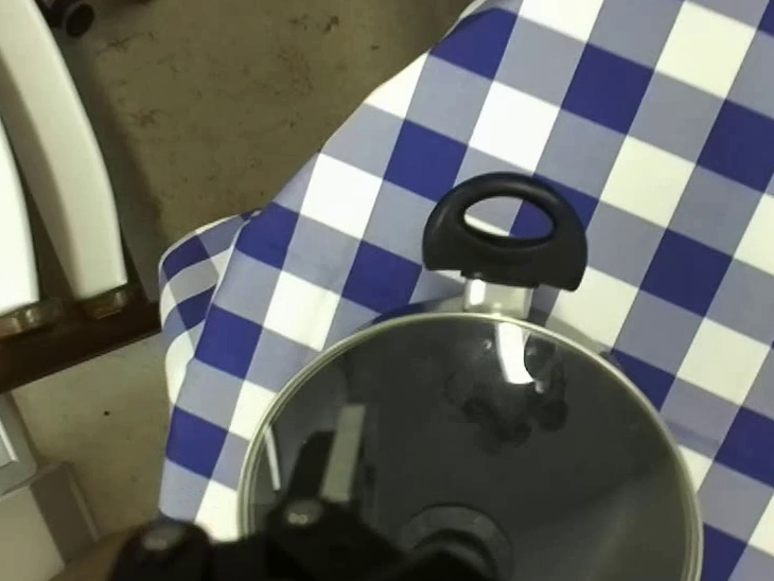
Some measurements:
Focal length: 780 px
* **real length of the handle seen at <526, 263>:** 0.077m.
* **the handle seen at <526, 263> span across:** 0.055m.
